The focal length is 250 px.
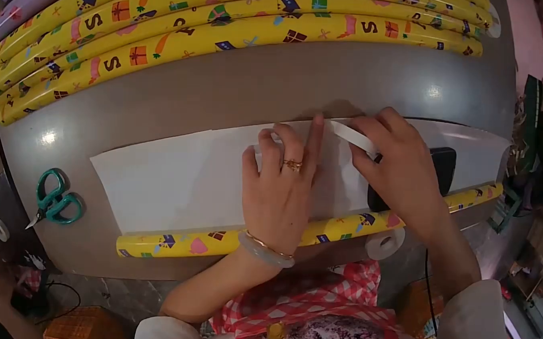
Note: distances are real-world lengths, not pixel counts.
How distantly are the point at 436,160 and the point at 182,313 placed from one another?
40.6 centimetres

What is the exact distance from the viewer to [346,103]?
0.272 meters

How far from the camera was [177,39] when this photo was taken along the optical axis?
0.191m

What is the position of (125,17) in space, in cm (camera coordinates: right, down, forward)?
(-12.0, -13.4, 15.5)

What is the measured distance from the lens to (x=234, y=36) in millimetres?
199

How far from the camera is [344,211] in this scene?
1.035 feet

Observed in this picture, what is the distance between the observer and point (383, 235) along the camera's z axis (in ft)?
1.124

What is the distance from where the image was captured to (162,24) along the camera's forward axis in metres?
0.185

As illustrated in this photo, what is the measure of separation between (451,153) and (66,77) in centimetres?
51.8

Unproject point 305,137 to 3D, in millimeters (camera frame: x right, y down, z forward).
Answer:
(36, -33, 256)

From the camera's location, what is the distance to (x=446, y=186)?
31.9 centimetres

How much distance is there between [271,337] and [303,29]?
11.64 inches

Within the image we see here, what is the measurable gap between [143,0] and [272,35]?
0.399 feet

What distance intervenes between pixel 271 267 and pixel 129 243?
0.190m

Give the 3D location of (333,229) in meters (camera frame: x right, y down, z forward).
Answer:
(0.081, 0.075, 0.300)

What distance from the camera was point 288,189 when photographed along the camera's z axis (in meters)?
0.234

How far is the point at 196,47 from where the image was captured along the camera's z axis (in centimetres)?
20.0

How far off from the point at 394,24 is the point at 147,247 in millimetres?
399
